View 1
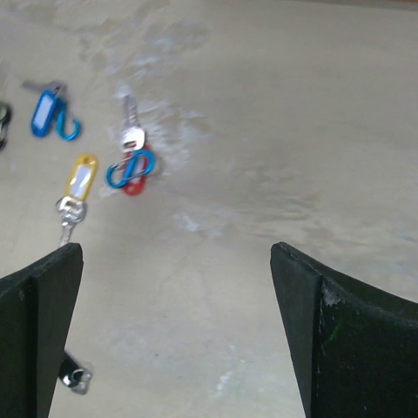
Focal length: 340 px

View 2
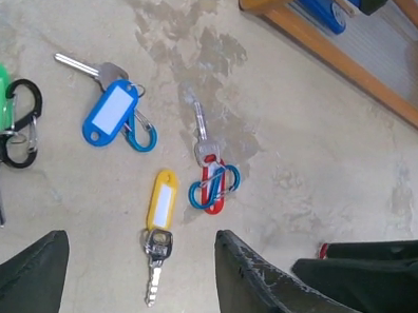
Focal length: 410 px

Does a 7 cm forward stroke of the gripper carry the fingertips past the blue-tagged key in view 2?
No.
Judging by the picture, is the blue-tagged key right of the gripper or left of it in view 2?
Left.
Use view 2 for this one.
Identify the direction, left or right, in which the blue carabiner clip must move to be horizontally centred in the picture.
Right.
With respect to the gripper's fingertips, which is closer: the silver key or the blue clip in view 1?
The blue clip.
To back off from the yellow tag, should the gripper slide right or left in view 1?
Right.
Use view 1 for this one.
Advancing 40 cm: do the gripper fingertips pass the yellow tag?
Yes.
